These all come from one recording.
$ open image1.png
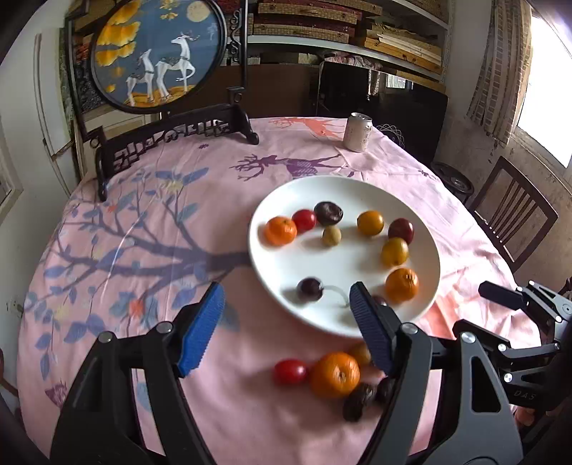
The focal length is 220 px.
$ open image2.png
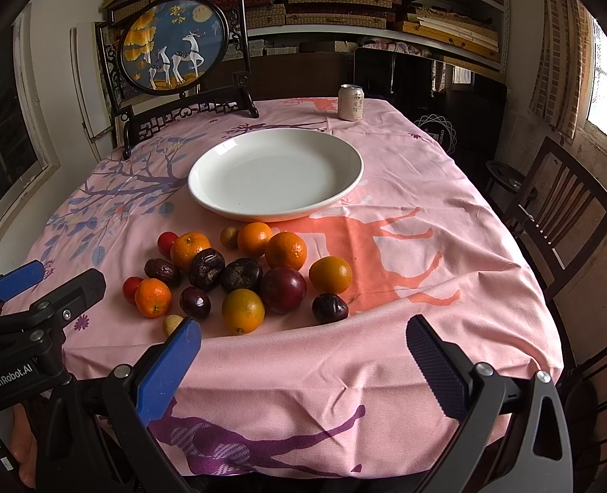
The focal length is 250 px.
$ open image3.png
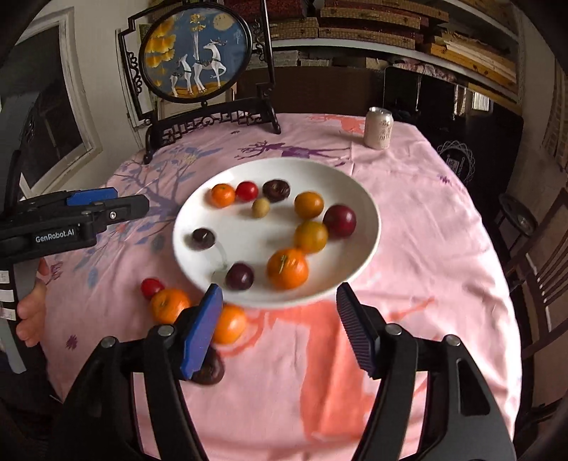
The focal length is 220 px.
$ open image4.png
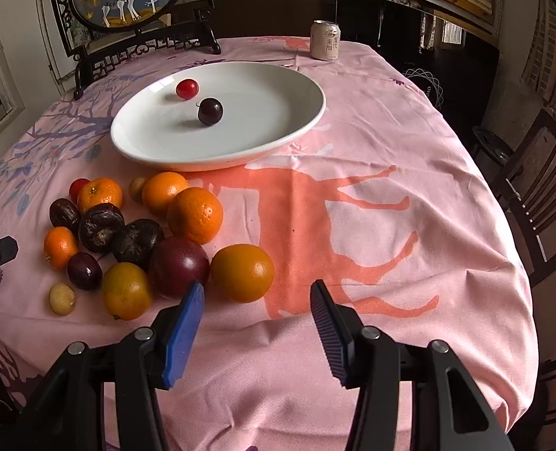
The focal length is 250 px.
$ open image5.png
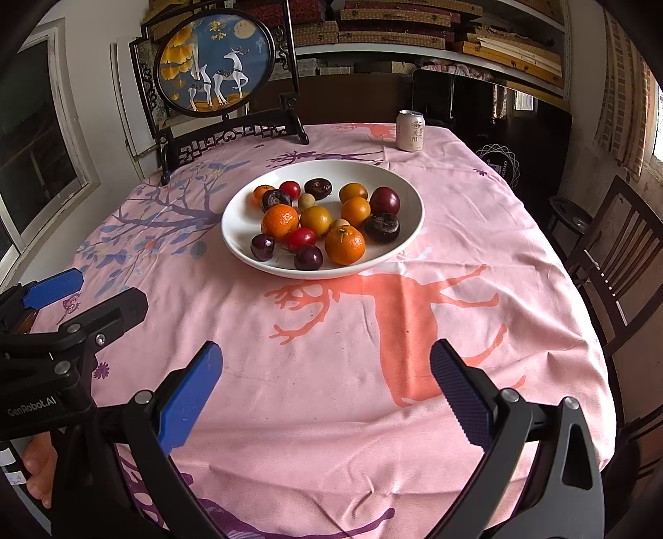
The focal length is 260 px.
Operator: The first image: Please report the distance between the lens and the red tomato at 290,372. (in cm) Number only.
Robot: 15.9
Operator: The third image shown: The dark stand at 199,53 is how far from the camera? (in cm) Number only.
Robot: 40.0
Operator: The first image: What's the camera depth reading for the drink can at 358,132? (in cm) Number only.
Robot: 47.6
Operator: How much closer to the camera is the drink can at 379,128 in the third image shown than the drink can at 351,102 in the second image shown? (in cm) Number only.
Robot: 12.1
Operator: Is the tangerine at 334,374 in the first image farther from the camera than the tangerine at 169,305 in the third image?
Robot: no
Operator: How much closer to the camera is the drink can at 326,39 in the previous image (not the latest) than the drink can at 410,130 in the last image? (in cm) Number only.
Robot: 7.4
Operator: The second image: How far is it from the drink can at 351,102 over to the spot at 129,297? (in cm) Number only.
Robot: 59.6
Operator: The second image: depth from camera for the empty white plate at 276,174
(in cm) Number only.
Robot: 37.0
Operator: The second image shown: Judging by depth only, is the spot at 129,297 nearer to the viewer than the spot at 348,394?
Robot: no
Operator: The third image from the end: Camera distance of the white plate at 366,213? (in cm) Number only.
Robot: 26.0
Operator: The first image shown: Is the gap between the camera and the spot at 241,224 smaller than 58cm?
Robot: yes
